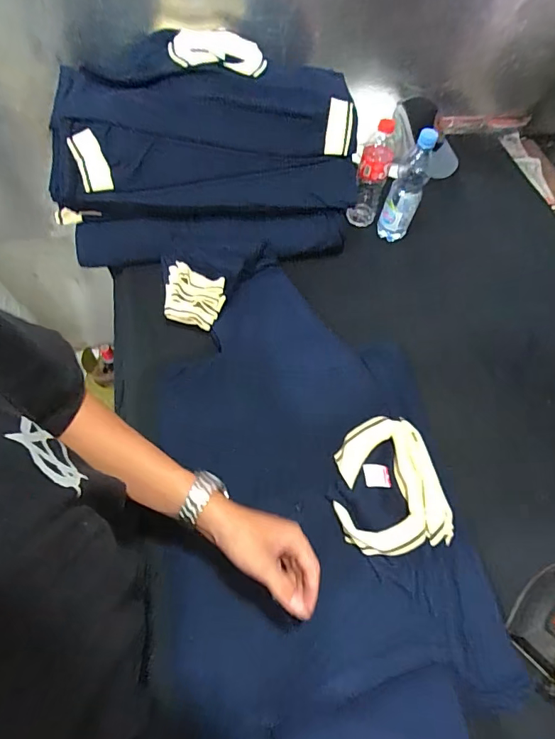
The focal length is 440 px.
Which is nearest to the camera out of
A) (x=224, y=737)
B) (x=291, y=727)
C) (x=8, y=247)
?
(x=291, y=727)

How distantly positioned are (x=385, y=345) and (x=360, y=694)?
0.660 m

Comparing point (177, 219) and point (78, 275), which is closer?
point (177, 219)

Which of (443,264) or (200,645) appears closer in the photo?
(200,645)

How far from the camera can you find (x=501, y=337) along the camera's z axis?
38.46 inches

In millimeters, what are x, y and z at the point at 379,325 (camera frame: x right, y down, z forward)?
(230, -99, 993)

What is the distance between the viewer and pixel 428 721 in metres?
0.485

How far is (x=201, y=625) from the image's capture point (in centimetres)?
59.7

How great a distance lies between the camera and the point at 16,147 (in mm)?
1007

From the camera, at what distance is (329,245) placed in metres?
0.922

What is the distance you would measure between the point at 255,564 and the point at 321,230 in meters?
0.673

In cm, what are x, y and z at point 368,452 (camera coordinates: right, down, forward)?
(13.7, 12.5, 66.0)

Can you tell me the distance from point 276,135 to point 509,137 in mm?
793

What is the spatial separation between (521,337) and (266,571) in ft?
2.667

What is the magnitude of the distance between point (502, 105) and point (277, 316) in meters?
0.917

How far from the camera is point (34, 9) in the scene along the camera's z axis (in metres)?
0.804

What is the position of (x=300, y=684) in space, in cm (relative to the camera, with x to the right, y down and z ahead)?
(2.7, 37.6, 52.4)

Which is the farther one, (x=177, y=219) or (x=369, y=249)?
(x=369, y=249)

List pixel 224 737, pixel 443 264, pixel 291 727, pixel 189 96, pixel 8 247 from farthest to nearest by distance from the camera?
pixel 8 247, pixel 443 264, pixel 189 96, pixel 224 737, pixel 291 727

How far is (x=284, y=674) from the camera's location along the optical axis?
53.2cm

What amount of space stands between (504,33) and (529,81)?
0.204 m

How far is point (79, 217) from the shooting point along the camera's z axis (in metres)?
0.821

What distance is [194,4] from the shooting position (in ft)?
3.133
